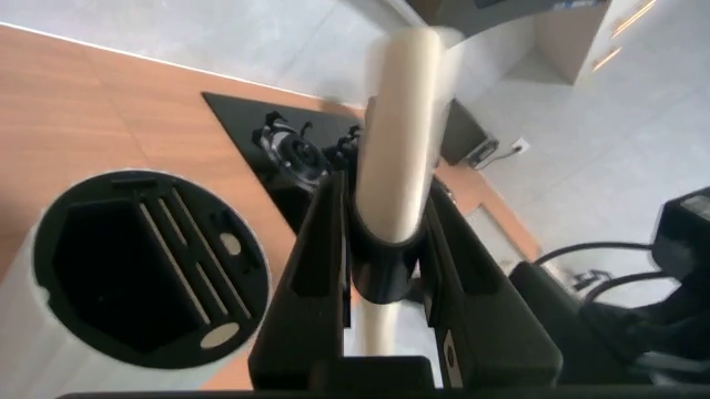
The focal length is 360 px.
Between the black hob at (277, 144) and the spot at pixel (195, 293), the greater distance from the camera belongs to the black hob at (277, 144).
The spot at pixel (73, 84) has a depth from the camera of 46 cm.
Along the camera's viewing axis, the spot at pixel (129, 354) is 17 cm out.
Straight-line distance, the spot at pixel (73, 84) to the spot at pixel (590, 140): 189 cm.
